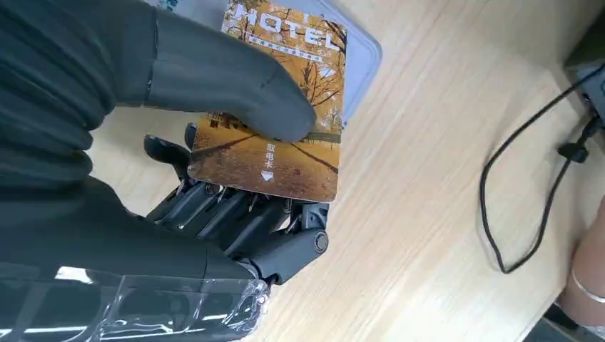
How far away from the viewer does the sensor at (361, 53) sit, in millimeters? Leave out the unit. 184
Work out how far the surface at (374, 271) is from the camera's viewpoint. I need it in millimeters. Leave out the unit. 285
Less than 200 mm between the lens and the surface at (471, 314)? nope
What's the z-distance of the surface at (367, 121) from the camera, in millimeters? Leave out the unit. 228
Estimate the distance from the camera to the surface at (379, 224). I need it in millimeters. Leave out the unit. 268
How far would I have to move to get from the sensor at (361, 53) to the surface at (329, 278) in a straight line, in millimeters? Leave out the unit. 183
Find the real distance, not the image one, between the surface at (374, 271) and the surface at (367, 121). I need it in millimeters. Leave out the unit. 142
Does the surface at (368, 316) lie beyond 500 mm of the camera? nope
